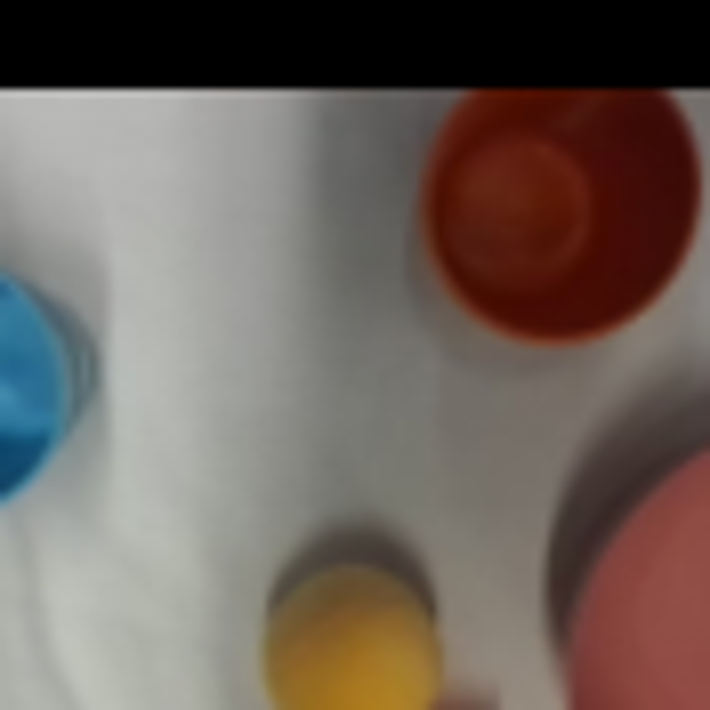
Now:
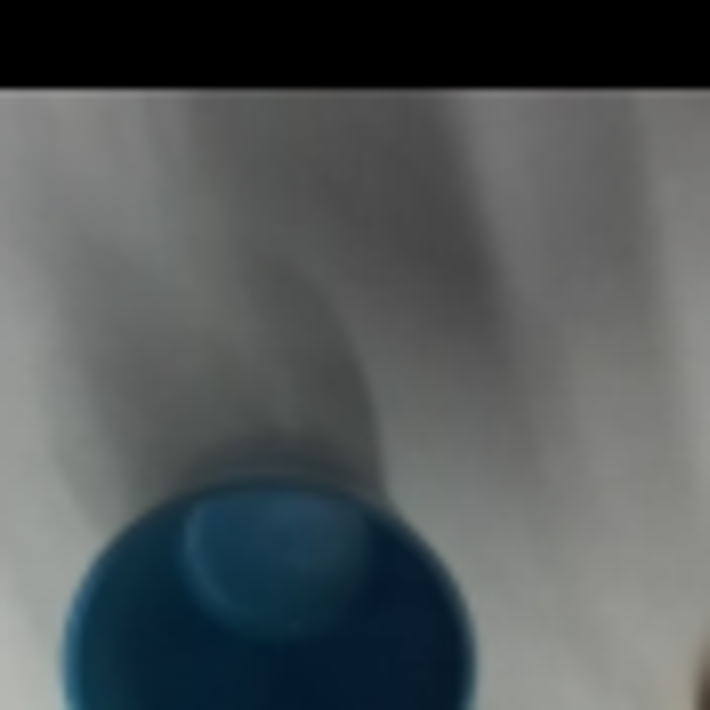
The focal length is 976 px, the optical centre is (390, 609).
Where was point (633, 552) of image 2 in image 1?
[254, 470]
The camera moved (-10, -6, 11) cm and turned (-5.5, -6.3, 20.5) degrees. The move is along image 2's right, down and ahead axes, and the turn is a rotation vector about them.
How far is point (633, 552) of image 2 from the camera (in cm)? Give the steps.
Same point in image 1: (254, 470)
Lens distortion: small
Corrected for the turn = (254, 470) rotated by (5.5, 6.3, -20.5) degrees = (302, 415)
Shift in x = 302 - 633 = -331 px
Pixels from centre = 302 - 390 = -88 px
Depth = (focal length * move right - pixels from centre * move ahead) / shift = (976 * (-10) - (-88) * 11) / (-331) = (-9760 - (-968)) / (-331) = -8792 / (-331) = 26.6 cm
